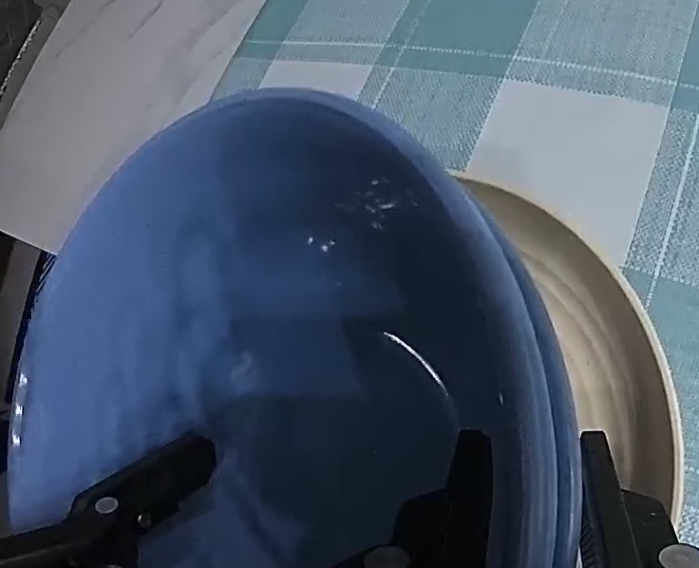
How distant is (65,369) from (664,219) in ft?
0.709

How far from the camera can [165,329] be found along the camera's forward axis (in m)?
0.187

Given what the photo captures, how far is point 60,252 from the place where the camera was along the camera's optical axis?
0.166 m

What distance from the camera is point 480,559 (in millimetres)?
76

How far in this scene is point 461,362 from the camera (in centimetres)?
15.9

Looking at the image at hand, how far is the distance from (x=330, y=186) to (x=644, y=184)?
12.6cm

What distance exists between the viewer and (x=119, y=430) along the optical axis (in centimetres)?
18.3

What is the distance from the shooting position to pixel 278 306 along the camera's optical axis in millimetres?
188

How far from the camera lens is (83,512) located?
13.7 centimetres

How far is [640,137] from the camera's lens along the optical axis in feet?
0.675

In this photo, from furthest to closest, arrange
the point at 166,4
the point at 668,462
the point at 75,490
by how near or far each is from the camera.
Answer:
1. the point at 166,4
2. the point at 75,490
3. the point at 668,462

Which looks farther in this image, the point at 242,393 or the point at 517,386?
the point at 242,393

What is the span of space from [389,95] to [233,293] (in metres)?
0.141

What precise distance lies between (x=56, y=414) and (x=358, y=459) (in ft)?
0.332

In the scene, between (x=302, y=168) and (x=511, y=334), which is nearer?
(x=511, y=334)

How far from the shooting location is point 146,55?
59.9 cm

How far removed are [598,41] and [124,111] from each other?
1.664 feet

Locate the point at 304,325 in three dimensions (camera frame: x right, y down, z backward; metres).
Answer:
(-0.015, 0.013, -0.188)

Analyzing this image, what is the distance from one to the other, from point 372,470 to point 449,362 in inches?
1.74

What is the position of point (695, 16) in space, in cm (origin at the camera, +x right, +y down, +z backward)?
(14.5, -12.5, -20.7)

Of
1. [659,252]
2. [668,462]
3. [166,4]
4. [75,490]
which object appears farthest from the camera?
[166,4]

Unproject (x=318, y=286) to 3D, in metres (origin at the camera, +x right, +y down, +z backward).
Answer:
(-0.010, 0.001, -0.181)

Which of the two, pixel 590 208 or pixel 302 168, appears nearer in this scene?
pixel 302 168
